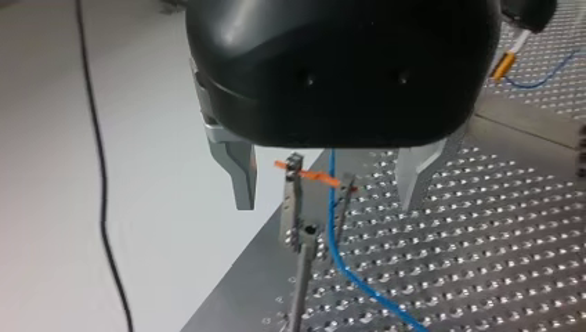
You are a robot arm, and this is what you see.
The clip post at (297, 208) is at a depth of 0.211 m.
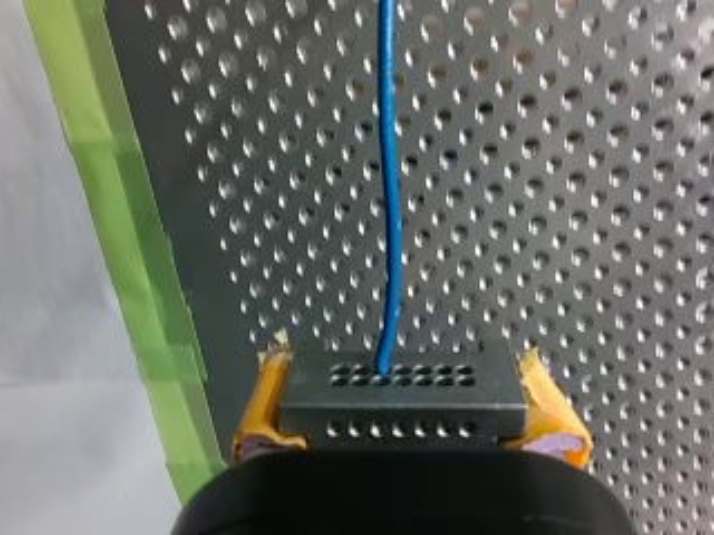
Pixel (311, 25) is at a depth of 0.320 m.
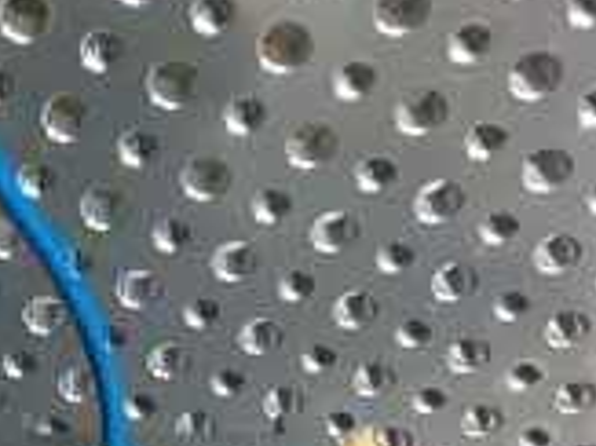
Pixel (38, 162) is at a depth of 0.200 m.
